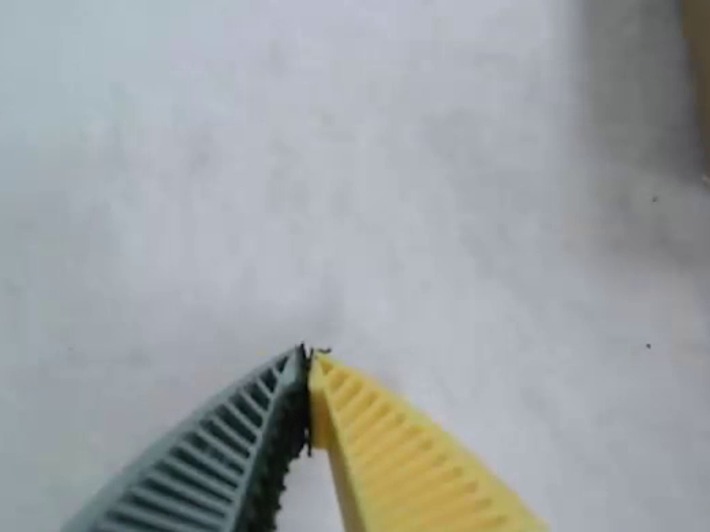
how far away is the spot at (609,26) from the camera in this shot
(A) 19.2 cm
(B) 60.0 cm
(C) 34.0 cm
(A) 19.2 cm
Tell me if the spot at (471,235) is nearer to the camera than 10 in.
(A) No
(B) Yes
(B) Yes
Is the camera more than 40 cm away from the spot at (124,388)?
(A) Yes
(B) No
(B) No
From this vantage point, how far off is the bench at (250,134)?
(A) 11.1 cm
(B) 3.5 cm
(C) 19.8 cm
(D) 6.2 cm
(C) 19.8 cm
